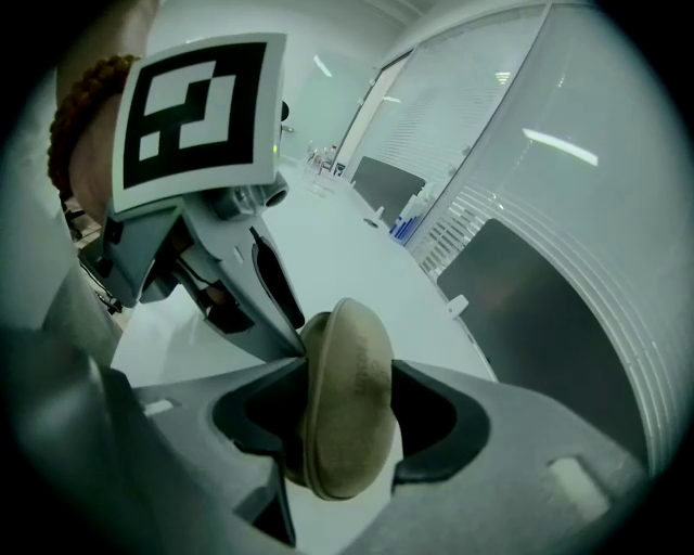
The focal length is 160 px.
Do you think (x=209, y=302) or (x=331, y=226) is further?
(x=331, y=226)

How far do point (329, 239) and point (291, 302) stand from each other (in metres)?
0.27

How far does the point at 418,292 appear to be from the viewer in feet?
1.29

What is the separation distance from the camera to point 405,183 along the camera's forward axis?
2.100 feet

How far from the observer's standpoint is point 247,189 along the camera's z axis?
0.237 ft

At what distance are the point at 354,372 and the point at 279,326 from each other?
0.05 m

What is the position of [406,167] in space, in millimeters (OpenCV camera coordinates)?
(285, -532, 686)

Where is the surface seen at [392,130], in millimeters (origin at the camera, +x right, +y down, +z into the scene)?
(293, -964, 847)

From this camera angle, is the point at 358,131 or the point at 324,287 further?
the point at 358,131

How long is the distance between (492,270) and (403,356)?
0.30 meters

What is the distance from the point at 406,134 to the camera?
2.350ft

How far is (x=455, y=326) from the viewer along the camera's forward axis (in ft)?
1.15

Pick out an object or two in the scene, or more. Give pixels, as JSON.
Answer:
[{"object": "beaded bracelet", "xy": [75, 114]}]

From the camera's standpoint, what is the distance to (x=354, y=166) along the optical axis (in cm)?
128.6

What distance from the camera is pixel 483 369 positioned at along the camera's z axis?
0.27 meters

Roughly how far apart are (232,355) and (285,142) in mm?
2760

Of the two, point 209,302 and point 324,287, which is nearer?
point 209,302

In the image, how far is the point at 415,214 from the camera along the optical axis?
548 millimetres
